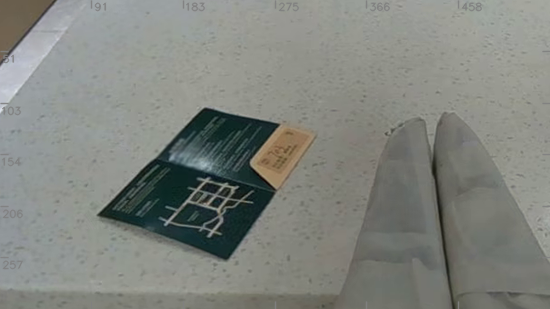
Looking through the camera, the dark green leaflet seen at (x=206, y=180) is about 42.5 cm away.
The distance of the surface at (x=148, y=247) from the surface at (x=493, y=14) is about 40.2 cm.
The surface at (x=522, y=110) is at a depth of 45.2 cm.
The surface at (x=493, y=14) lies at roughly 56.9 cm from the camera.
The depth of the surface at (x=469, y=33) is 54.7 cm.
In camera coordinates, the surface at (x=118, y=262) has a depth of 38.4 cm.
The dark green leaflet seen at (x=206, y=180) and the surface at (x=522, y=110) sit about 25.3 cm from each other.
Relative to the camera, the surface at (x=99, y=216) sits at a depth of 41.5 cm.
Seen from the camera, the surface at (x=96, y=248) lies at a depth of 39.5 cm.
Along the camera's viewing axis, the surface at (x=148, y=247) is 39.1 cm out.
